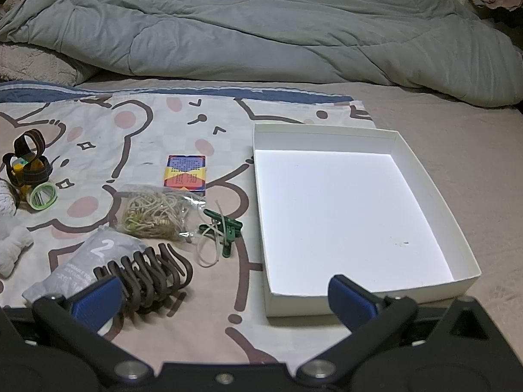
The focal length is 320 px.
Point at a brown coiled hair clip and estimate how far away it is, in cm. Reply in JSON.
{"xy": [148, 275], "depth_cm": 30.8}
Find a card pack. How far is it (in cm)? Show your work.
Pixel: (185, 174)
Edge pixels: (164, 174), (205, 174)
Size in the image = 205 - 164 = 41 px
True size: about 6.1 cm
Distance from the camera = focal length * true size / size in the image = 320 * 6.1 / 41 = 47.6 cm
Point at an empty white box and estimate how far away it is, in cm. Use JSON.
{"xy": [430, 187], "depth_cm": 41.5}
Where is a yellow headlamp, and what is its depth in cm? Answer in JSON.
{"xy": [33, 176], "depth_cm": 38.7}
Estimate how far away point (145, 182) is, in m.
0.474
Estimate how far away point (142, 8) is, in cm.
77.9
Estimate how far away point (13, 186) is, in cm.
43.6
